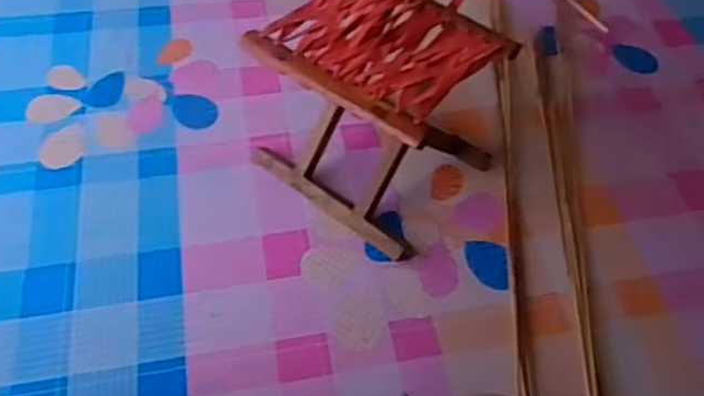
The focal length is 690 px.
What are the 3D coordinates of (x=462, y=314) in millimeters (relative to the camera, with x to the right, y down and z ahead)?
(149, 156, 926)

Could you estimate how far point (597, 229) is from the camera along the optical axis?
3.244 ft

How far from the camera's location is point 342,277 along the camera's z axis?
3.119 ft

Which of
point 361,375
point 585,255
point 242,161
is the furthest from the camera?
point 242,161

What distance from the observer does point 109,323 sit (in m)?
0.910

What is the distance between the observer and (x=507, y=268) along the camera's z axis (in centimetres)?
95.7

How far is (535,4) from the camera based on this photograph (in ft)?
4.384

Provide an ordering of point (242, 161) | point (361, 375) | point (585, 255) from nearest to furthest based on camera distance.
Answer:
point (361, 375), point (585, 255), point (242, 161)

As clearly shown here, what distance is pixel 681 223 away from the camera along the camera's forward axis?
998 mm

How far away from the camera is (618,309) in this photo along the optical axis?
93.2cm

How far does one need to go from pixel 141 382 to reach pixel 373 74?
47.8cm

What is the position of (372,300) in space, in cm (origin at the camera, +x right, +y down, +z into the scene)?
(2.8, 13.8, 93.7)

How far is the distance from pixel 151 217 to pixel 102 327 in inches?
6.93

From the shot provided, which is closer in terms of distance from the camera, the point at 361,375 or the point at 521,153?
the point at 361,375

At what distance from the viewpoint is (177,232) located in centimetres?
100.1

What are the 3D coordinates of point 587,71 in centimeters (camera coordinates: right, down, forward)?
(40.9, -21.9, 118.2)

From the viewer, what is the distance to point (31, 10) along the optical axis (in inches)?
49.55

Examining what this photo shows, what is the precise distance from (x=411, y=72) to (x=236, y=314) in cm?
38.7

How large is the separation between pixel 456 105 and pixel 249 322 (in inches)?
19.34

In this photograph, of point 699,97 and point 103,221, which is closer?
point 103,221

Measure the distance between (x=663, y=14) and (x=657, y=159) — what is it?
42.2 centimetres

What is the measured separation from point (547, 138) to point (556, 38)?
0.245 m
